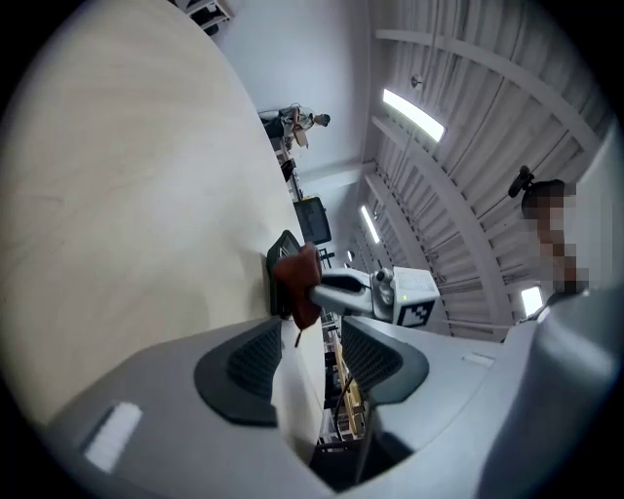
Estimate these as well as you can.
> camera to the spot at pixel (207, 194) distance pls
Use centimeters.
12.8 centimeters.
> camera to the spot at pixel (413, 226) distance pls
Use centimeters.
292.1 centimeters.
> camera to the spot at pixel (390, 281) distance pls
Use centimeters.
21.7 centimeters.
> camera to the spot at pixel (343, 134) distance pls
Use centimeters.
279.2 centimeters.
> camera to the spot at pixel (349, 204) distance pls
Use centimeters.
473.4 centimeters.
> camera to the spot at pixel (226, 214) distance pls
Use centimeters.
15.8 centimeters.
